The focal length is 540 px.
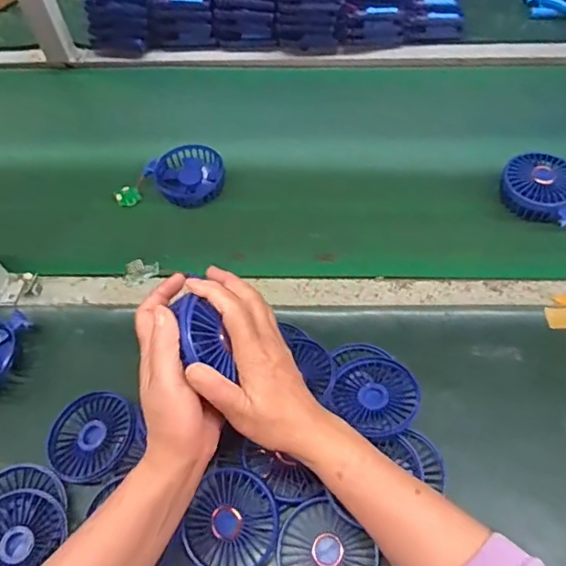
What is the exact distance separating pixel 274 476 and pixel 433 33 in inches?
27.19

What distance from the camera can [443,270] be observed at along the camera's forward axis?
0.665 m

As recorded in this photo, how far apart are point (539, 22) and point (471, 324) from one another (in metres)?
0.578

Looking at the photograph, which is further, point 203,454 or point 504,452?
point 504,452

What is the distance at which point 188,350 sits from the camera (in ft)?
1.347

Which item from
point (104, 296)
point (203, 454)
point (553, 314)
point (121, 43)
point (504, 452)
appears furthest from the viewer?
point (121, 43)

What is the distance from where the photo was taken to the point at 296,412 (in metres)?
0.416

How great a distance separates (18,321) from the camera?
59.8 cm

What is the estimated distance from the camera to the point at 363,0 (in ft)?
2.632

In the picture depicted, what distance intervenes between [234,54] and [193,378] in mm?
624

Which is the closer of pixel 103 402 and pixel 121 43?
pixel 103 402

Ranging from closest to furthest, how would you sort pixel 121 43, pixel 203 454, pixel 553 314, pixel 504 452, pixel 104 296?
pixel 203 454 → pixel 504 452 → pixel 553 314 → pixel 104 296 → pixel 121 43

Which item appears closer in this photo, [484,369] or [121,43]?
[484,369]

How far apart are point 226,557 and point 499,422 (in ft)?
0.929

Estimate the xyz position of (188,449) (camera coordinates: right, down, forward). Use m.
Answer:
(-0.068, 0.121, 0.402)

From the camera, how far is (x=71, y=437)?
0.553 m

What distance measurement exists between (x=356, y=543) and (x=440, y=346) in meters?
0.206

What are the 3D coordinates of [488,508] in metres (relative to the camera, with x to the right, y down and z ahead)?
(0.188, 0.206, 0.495)

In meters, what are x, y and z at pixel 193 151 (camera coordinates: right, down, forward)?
(-0.117, -0.174, 0.721)

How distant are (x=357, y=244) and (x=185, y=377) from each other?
1.124 feet

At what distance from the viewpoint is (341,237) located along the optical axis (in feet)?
2.198

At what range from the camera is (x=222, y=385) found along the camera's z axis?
408 millimetres

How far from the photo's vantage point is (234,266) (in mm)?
648
